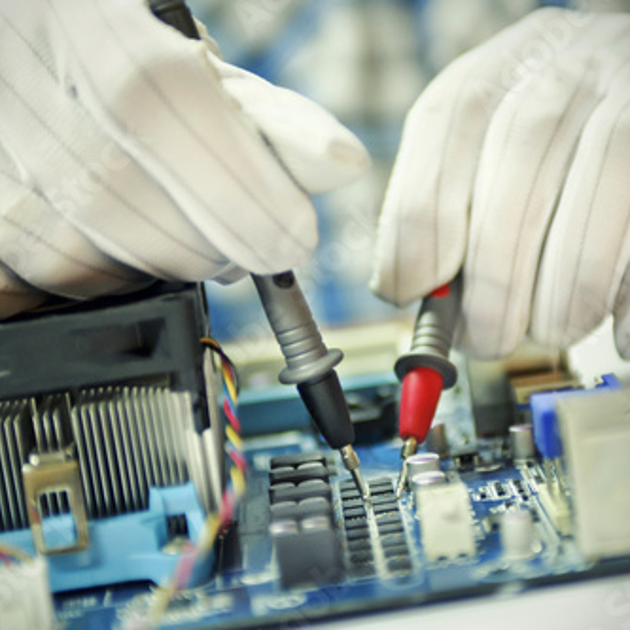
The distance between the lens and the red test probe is 0.376 metres.
